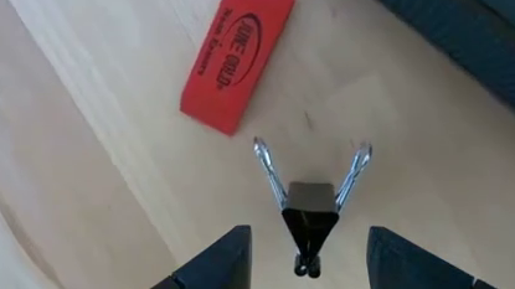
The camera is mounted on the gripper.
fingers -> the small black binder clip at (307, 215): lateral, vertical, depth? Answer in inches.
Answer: Left by 0.0 inches, up by 0.3 inches, forward by 0.1 inches.
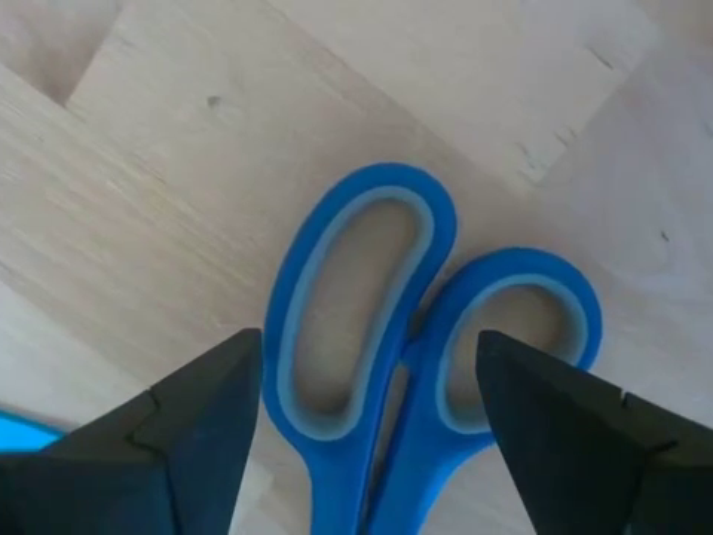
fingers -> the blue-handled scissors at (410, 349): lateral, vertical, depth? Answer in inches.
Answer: Right by 0.3 inches, down by 0.2 inches, forward by 0.3 inches.
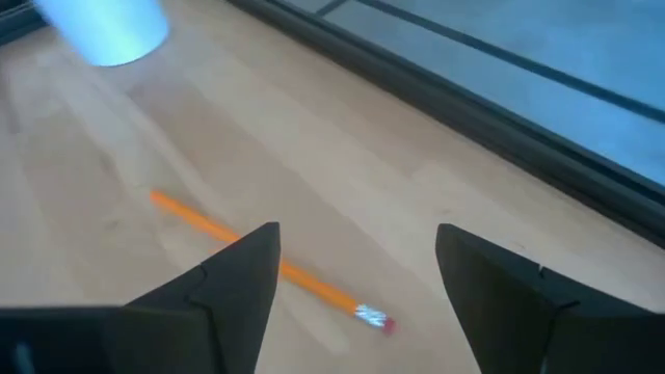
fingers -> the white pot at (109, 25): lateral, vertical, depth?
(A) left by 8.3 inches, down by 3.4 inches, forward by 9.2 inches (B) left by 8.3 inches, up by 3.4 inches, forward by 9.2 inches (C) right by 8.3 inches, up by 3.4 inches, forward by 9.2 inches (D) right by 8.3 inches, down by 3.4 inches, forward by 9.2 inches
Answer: B
